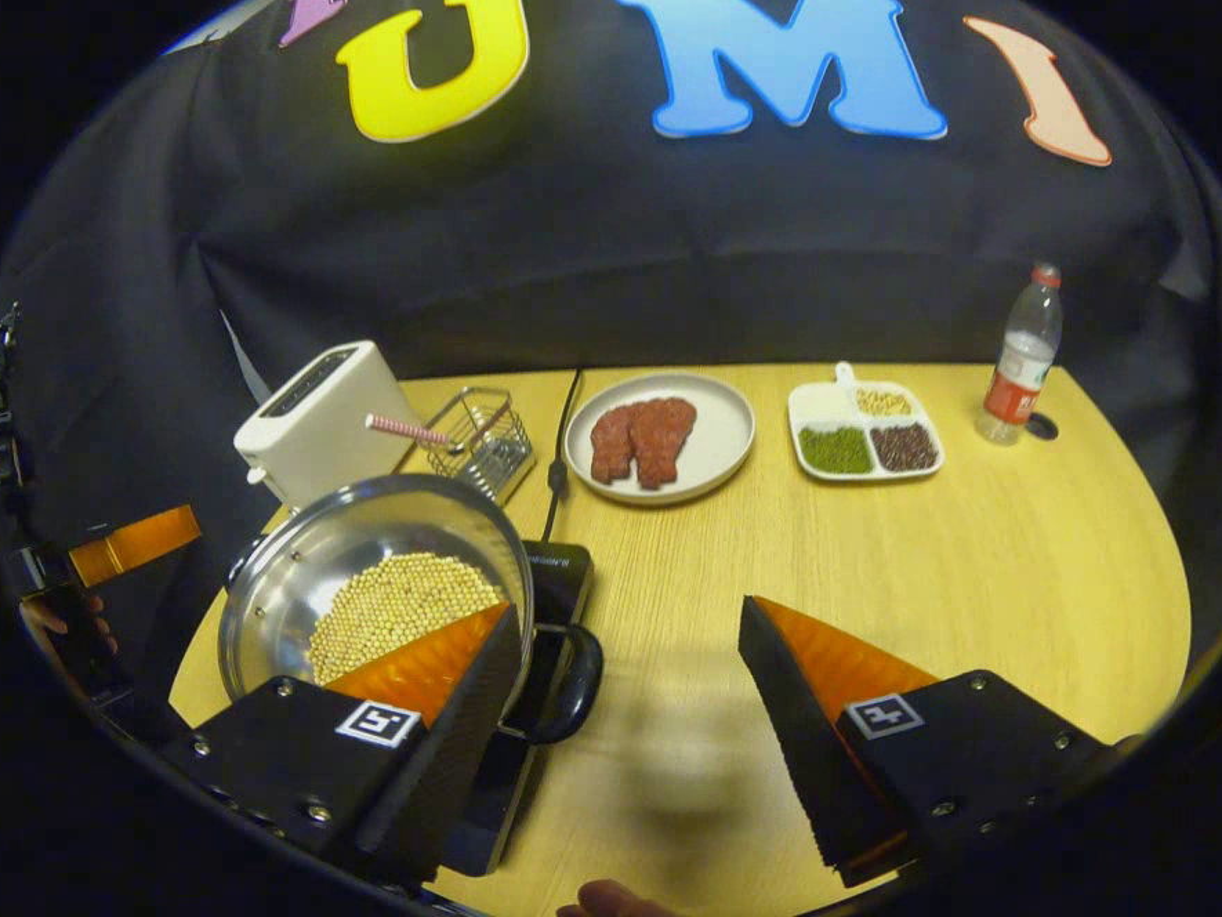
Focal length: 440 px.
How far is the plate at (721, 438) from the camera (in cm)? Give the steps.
Physical size ~ 20.5 cm
Opposite edges: (565, 439), (753, 439)
Apparent size = 753 - 565 = 188 px
Depth = focal length * physical size / apparent size = 440 * 20.5 / 188 = 48.0 cm
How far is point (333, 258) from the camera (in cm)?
52.0
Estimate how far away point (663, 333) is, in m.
0.581
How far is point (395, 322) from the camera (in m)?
0.608
